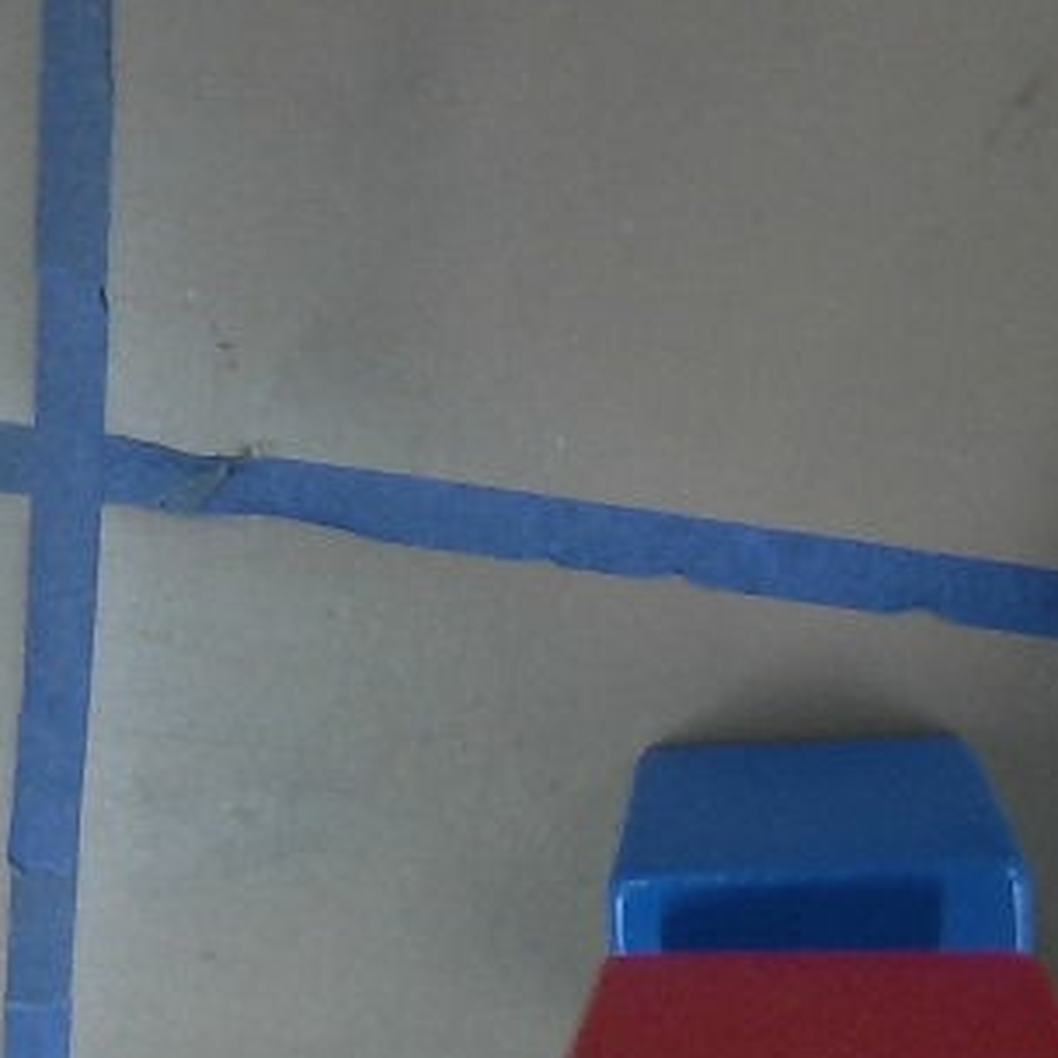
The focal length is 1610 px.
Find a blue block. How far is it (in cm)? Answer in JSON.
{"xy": [833, 847], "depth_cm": 19.6}
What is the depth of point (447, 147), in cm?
21.5
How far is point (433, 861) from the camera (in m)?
0.24
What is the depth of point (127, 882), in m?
0.24
